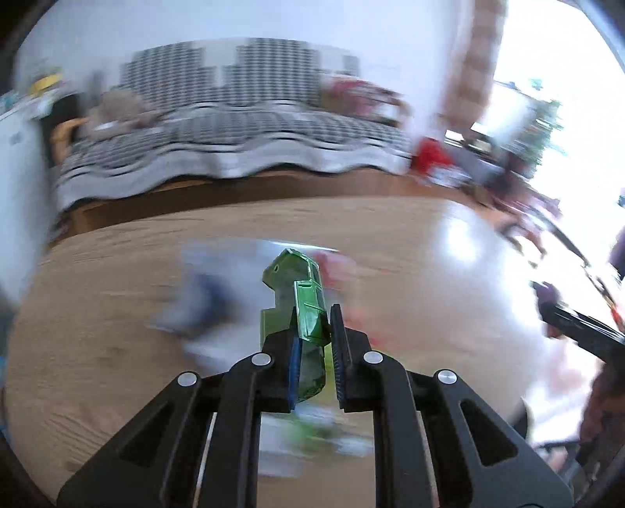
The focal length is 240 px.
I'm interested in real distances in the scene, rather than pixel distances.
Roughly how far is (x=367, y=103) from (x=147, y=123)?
1.05 m

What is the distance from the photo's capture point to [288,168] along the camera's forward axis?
93.1 cm

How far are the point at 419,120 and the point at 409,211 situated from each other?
6.214 feet

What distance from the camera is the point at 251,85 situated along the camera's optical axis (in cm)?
105.8

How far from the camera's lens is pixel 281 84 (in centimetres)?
111.5

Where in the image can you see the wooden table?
[97,312]

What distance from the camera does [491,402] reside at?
0.21 metres

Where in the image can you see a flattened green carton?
[298, 296]

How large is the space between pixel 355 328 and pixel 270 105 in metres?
1.28

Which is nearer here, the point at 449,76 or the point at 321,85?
the point at 321,85

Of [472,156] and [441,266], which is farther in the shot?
[472,156]

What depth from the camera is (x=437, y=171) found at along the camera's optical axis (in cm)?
202.6

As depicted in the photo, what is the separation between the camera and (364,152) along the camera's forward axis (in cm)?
99.6

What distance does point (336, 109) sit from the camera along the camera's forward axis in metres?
1.20

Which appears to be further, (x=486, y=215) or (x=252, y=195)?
(x=486, y=215)

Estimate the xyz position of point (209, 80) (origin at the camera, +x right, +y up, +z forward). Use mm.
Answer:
(-563, 931, 953)

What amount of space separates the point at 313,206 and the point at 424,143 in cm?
210.2

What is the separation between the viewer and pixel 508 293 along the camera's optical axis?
0.37 metres

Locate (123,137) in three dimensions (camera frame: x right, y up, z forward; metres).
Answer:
(-0.765, 0.467, 0.651)
